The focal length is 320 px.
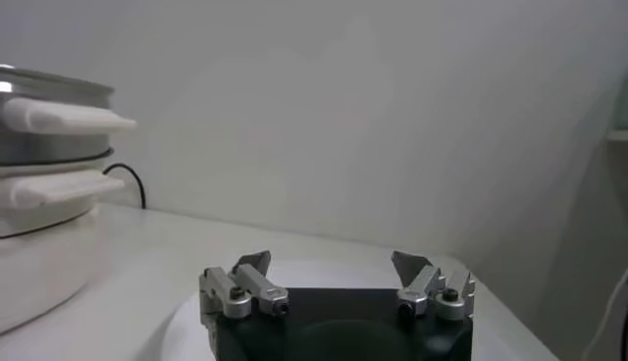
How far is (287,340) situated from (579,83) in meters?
0.703

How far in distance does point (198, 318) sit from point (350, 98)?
0.441 m

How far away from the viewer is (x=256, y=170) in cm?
62.5

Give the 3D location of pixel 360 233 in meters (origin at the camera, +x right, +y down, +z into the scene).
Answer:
(0.086, 0.104, 0.642)

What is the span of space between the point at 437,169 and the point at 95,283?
561 millimetres

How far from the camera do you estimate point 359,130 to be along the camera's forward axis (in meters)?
0.605

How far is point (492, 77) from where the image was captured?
578 millimetres

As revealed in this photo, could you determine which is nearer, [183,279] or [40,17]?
[183,279]

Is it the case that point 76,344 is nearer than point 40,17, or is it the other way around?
point 76,344

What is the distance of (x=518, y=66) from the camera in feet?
1.879

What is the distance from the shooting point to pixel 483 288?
518mm

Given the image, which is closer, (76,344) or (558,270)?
(76,344)

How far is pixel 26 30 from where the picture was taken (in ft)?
1.961

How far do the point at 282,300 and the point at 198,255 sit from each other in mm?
379

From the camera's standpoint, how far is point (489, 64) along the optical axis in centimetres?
57.4

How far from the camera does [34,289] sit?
0.919ft

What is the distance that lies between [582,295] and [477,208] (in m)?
0.294

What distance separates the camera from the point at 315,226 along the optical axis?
642mm

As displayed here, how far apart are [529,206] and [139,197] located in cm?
77.2

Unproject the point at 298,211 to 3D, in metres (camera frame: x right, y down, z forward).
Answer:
(-0.037, 0.058, 0.638)

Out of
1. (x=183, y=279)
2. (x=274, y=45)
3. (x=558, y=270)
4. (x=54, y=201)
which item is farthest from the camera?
(x=558, y=270)

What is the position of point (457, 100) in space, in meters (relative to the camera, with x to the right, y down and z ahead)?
(0.257, -0.149, 0.588)

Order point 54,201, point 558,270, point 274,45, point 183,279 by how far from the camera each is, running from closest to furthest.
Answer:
point 54,201
point 183,279
point 274,45
point 558,270
